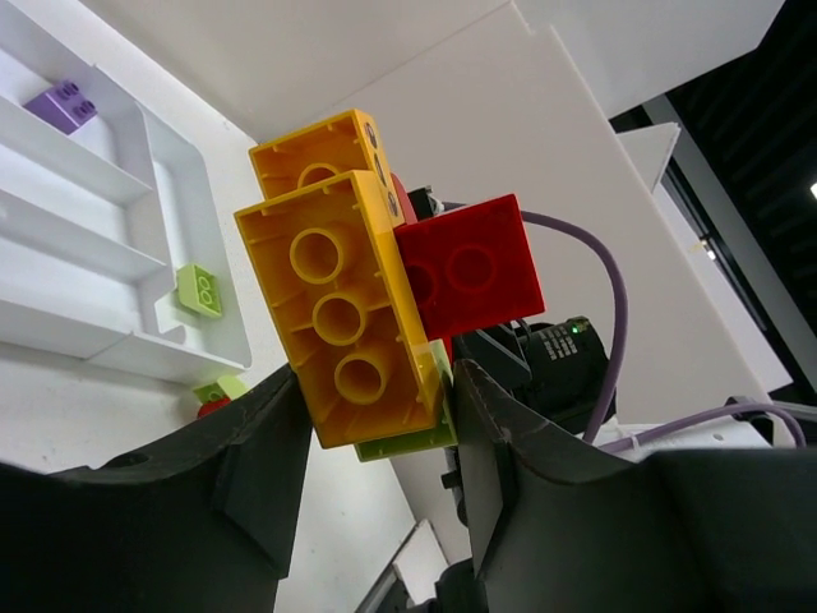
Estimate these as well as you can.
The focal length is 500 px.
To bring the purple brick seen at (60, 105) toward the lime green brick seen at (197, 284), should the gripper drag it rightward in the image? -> yes
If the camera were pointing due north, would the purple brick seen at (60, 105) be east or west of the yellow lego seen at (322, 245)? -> west
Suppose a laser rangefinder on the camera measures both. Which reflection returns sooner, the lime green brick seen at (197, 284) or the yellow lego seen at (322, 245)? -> the yellow lego
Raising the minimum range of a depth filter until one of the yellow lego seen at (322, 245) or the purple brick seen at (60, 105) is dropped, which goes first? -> the yellow lego
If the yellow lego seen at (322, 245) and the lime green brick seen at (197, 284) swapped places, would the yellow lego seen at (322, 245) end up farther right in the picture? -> no
